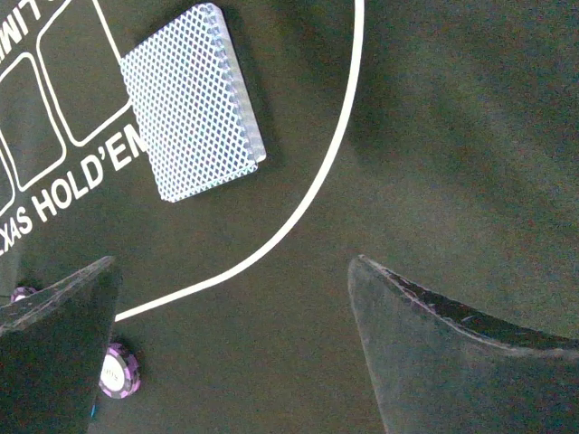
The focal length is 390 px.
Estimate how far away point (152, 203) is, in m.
0.255
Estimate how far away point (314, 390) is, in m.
0.212
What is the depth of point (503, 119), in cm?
15.4
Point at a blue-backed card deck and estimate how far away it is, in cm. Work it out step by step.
Position in the image: (192, 113)
Opposite edges: (164, 26), (214, 186)
Size in the image = √((214 − 164)² + (186 − 26)²) = 168 px
True size ≈ 9.1 cm
Distance from the camera = focal length × true size ÷ size in the image = 390 × 9.1 ÷ 168 = 21.1 cm
